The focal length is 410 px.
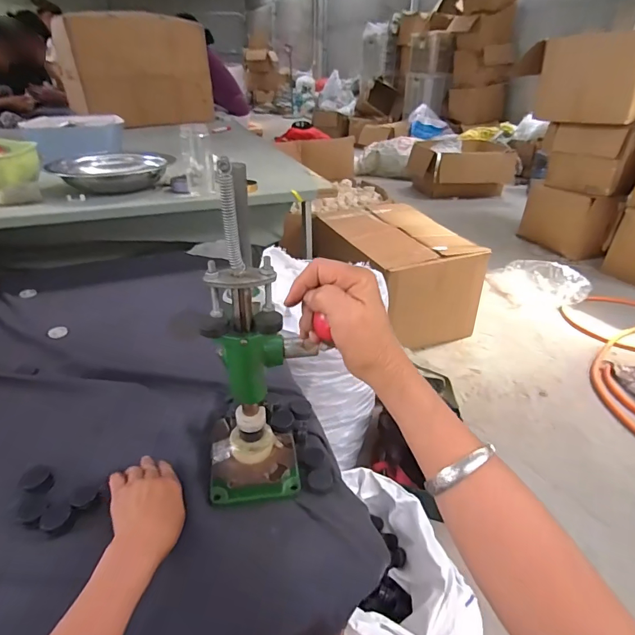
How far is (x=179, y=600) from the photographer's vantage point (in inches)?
17.83

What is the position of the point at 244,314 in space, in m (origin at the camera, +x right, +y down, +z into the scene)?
(-0.080, -0.003, 0.455)

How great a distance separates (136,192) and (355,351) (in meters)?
0.956

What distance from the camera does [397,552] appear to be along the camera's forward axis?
892 mm

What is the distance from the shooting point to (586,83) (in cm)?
204.3

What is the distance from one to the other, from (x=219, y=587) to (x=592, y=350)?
66.07 inches

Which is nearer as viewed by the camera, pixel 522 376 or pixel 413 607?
pixel 413 607

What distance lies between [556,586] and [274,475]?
0.344 m

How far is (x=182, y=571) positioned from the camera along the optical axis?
1.537 feet

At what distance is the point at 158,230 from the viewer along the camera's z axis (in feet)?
3.827

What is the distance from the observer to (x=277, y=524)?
516mm

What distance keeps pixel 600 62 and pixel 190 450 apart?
249.1 centimetres

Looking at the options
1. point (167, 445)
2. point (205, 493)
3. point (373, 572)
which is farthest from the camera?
point (167, 445)

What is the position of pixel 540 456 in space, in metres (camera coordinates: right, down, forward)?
(0.656, 0.410, 1.215)

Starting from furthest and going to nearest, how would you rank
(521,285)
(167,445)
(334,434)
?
(521,285), (334,434), (167,445)

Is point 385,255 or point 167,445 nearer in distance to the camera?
point 167,445

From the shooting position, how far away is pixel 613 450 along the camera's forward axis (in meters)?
1.227

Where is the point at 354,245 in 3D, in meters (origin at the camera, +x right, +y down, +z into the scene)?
(0.158, -0.306, 1.746)

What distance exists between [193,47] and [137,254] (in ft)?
5.029

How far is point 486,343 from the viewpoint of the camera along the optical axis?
1679 millimetres

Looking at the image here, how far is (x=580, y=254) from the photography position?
7.577 ft

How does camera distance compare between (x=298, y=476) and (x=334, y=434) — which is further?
(x=334, y=434)

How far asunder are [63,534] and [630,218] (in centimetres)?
257.1
